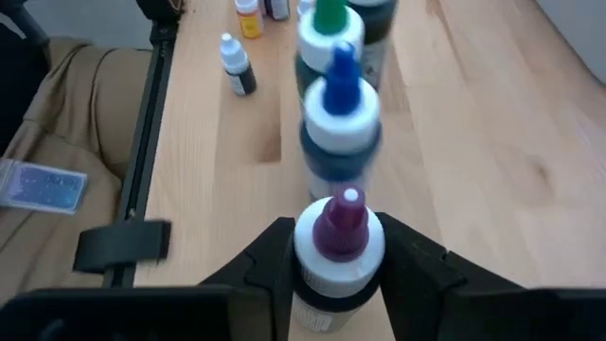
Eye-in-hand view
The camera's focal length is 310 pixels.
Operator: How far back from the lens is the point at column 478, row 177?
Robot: 19.8 cm
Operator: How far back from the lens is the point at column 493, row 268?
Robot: 17.4 cm
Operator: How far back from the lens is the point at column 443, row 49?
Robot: 24.6 cm
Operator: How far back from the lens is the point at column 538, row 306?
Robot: 4.0 cm
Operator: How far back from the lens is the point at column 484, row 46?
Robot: 24.4 cm
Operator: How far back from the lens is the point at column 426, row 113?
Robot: 22.1 cm
